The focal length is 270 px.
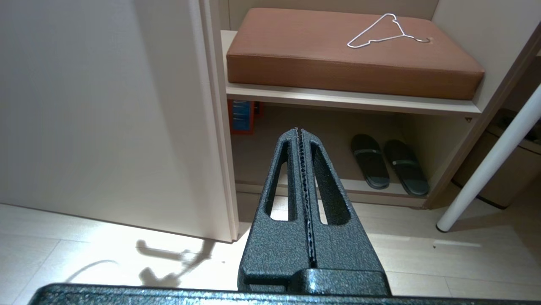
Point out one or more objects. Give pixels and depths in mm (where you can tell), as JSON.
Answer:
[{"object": "wire hanger", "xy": [382, 31]}, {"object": "white table leg", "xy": [490, 161], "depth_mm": 702}, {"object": "brown cushion", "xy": [332, 54], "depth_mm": 735}]

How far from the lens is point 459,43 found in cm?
82.2

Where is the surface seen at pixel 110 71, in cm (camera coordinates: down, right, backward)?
(-15.6, -30.6, -52.5)

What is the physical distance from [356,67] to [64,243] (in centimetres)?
103.8

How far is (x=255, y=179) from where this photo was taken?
102.1cm

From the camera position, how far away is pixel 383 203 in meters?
0.999

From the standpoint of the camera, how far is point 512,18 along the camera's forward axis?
61.5 centimetres

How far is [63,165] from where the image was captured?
0.757 metres

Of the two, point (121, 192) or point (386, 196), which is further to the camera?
point (386, 196)

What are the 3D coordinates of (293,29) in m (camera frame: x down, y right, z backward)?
(-0.386, 0.074, -0.857)

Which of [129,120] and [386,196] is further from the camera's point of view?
[386,196]

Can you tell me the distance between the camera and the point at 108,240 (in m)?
0.881

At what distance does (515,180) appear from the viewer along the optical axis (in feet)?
2.965

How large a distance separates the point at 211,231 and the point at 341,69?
61.2 centimetres

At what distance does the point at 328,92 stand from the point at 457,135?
0.405m

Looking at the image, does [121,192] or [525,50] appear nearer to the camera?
[525,50]

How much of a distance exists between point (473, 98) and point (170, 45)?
0.772 m

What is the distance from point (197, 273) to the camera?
2.678 ft
